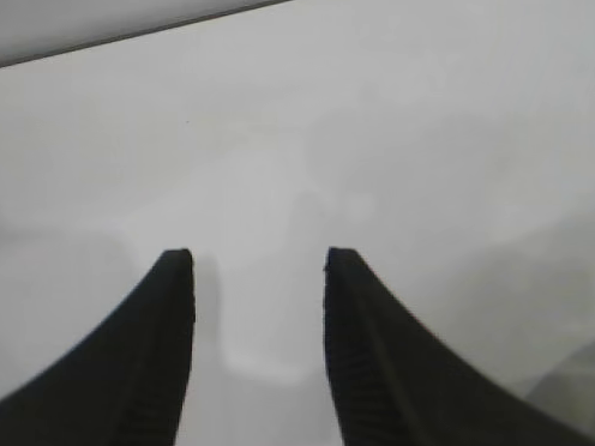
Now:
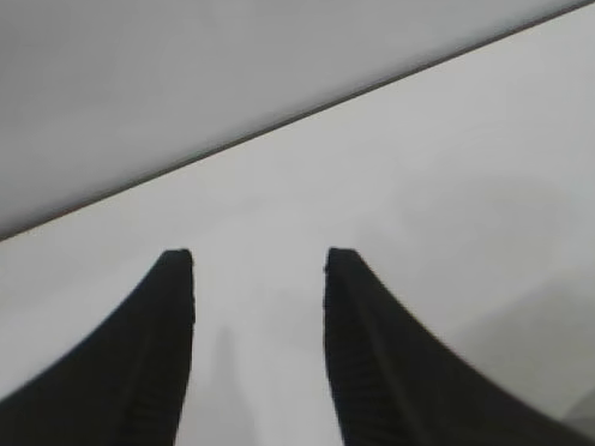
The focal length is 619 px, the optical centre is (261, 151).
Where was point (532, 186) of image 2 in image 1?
[557, 116]
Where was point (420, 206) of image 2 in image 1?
[432, 121]
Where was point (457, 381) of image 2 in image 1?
on the gripper
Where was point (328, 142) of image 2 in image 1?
[338, 29]
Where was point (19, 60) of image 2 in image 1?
out of view
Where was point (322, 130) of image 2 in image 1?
[333, 14]
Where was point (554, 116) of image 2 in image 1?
[594, 43]
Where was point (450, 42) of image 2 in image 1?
out of view
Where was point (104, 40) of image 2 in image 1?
out of view
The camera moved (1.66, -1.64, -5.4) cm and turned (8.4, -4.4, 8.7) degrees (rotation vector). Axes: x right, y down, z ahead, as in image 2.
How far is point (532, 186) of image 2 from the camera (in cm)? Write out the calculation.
In image 1: (557, 116)
Lens distortion: small
Corrected for the turn = (557, 116) rotated by (-8.4, 4.4, -8.7) degrees = (614, 157)
Parallax in x = 614 − 532 = 82 px
Pixels from centre = 614 − 261 = 353 px
Depth = (focal length × move right − pixels from centre × move ahead) ÷ parallax = (619 × 1.66 − 353 × (-5.4)) ÷ 82 = (1027.54 − (-1906.2)) ÷ 82 = 2933.74 ÷ 82 = 35.8 cm
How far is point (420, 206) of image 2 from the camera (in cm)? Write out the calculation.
In image 1: (432, 121)
Lens distortion: small
Corrected for the turn = (432, 121) rotated by (-8.4, 4.4, -8.7) degrees = (485, 182)
Parallax in x = 485 − 420 = 65 px
Pixels from centre = 485 − 261 = 224 px
Depth = (focal length × move right − pixels from centre × move ahead) ÷ parallax = (619 × 1.66 − 224 × (-5.4)) ÷ 65 = (1027.54 − (-1209.6)) ÷ 65 = 2237.14 ÷ 65 = 34.4 cm
